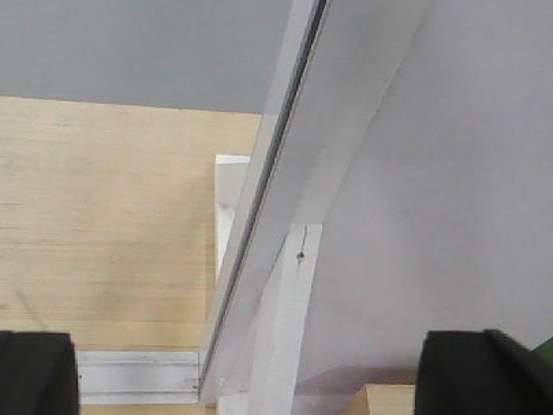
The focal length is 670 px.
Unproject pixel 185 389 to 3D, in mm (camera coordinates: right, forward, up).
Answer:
(-145, 1078, -290)

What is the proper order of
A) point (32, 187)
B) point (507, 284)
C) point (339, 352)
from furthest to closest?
point (32, 187) → point (339, 352) → point (507, 284)

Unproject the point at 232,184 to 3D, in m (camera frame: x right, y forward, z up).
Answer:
(-0.082, 1.275, 0.042)

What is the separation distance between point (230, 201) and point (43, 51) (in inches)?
18.93

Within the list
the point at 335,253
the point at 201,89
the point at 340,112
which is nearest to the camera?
the point at 340,112

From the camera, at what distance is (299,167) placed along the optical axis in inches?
20.37

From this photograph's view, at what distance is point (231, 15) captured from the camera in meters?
1.356

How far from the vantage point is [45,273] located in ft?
3.737

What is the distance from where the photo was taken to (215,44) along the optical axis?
1.386 meters

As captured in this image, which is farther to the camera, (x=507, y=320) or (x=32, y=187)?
(x=32, y=187)

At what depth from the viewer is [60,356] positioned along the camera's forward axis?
0.401 feet

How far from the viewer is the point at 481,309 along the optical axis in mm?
814

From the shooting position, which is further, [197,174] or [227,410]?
[197,174]

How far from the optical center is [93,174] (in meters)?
1.265

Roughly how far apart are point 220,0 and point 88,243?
549mm

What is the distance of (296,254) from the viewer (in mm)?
621

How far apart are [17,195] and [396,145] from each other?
88.3 centimetres

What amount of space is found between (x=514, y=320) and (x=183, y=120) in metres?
0.779

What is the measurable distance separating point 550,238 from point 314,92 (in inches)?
13.88

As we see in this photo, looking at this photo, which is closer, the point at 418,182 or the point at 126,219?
the point at 418,182

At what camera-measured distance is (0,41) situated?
4.248 ft

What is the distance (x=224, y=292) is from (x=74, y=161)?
63.6 centimetres

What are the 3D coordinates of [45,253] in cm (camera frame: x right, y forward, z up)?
(-39.7, 115.9, -7.9)
